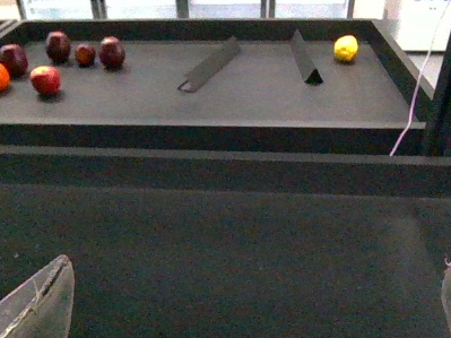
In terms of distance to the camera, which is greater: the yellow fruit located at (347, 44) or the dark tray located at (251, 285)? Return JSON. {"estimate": "yellow fruit"}
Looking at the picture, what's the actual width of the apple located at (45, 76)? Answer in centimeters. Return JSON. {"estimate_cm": 7.1}
